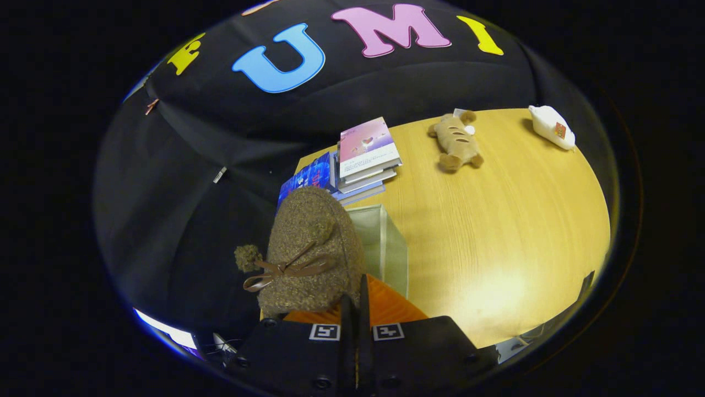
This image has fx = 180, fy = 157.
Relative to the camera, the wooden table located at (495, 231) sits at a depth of 287 mm.
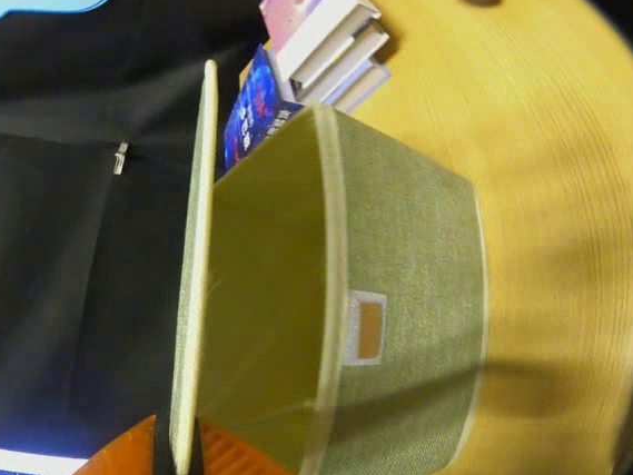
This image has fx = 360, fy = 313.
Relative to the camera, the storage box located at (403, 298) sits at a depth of 198 mm.
